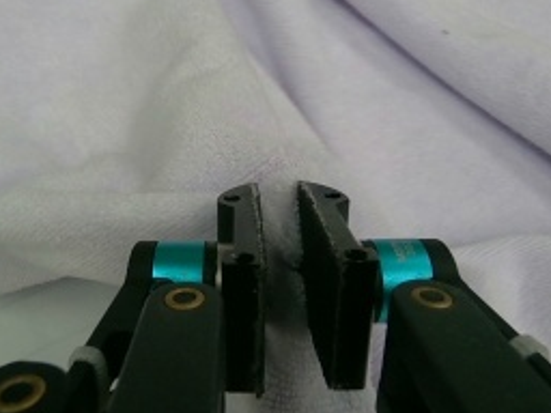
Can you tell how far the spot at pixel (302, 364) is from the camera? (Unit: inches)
It's roughly 4.1 in from the lens.
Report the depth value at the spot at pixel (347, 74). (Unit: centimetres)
Estimated at 20.6 cm.
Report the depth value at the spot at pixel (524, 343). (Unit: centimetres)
Looks like 6.9 cm.
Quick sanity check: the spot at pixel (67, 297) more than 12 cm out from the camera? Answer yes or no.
Yes.
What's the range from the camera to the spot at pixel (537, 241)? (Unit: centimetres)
17.7 cm, roughly.
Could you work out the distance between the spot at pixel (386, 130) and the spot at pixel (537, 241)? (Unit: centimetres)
I'd say 6.8 cm.
